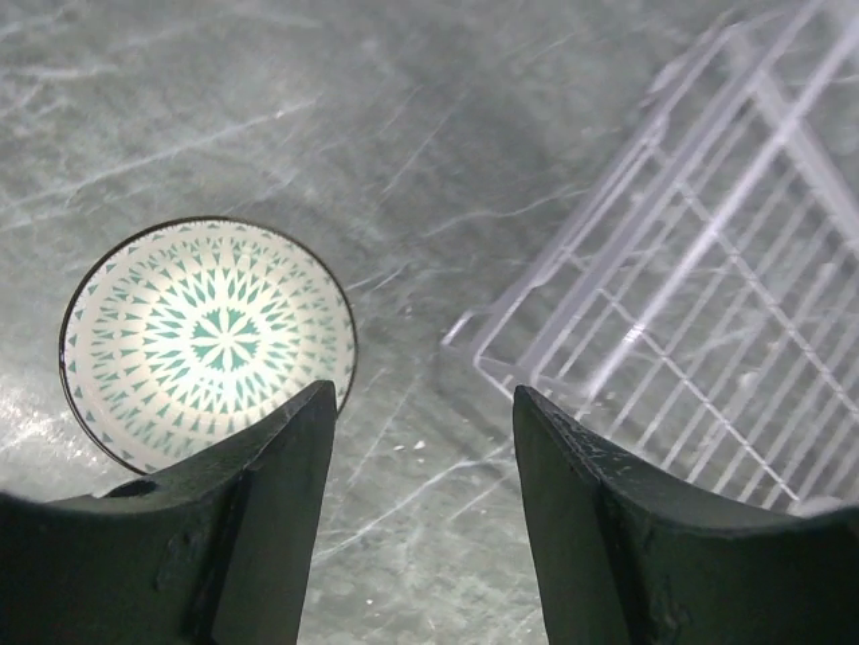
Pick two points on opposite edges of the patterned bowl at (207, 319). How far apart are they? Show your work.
Real size: about 11.4 cm
Opposite edges: (62, 380), (338, 285)
Apparent size = sqrt((338 - 62)^2 + (380 - 285)^2) = 292 px
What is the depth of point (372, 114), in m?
0.291
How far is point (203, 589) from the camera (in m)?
0.065
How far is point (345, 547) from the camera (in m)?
0.314
